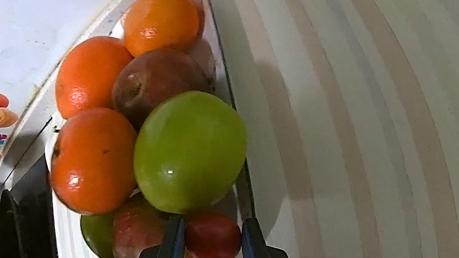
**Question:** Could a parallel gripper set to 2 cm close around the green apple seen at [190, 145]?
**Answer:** no

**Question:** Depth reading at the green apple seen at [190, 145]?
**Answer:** Roughly 11.6 cm from the viewpoint.

